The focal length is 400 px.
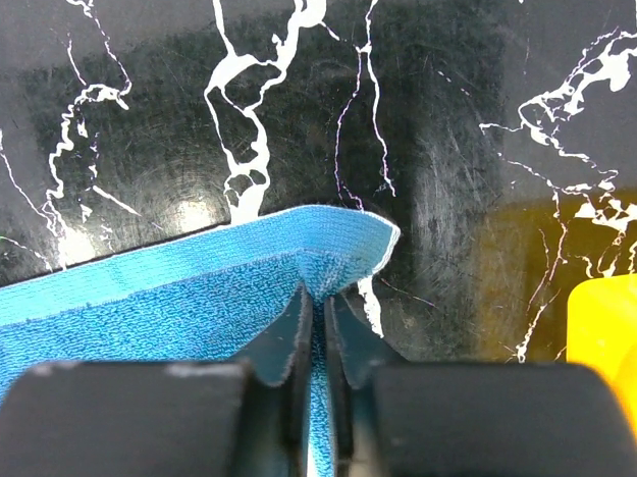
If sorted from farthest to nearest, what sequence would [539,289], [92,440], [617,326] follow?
[539,289] > [617,326] > [92,440]

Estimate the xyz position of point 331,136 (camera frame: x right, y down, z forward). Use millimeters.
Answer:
(4, -34, 135)

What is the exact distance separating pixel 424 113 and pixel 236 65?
0.207ft

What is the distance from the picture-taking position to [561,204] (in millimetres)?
138

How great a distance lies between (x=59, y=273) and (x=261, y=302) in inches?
3.13

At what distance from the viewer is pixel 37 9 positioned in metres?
0.127

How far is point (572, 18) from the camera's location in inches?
4.77

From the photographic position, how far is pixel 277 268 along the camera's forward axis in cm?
14.9

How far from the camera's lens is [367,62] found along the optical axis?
0.127 meters

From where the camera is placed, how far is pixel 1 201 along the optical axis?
0.481 ft

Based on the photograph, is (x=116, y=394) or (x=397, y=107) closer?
(x=116, y=394)

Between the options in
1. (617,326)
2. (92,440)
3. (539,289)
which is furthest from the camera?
(539,289)

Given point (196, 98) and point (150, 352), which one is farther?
point (150, 352)

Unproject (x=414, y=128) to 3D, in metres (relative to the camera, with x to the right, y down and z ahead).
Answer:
(0.032, -0.037, 0.133)

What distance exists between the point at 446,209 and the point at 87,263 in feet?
0.447

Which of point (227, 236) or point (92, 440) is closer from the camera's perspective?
point (92, 440)

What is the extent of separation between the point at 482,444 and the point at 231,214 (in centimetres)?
12.5

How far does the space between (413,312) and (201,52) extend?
118 mm

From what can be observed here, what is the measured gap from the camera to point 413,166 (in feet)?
0.448

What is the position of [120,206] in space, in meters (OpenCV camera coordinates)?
(-0.072, -0.012, 0.145)

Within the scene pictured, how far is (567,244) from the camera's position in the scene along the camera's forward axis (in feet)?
0.468

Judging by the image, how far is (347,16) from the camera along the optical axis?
0.123 m

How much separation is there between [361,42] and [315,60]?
0.015 metres
